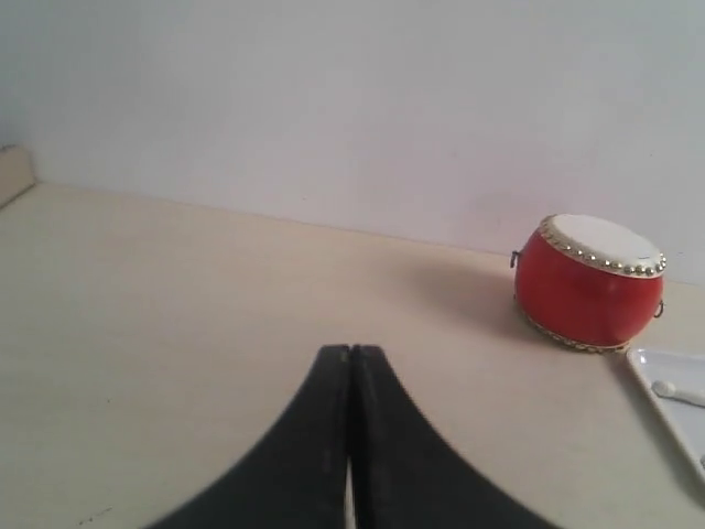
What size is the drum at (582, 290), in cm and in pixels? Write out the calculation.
Physical size ≈ 13.9 cm
Edges: (554, 339), (621, 225)
Apparent size = √((621 - 554)² + (339 - 225)²) = 132 px
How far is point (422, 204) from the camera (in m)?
0.686
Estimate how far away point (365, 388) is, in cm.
9.5
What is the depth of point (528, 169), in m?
0.664
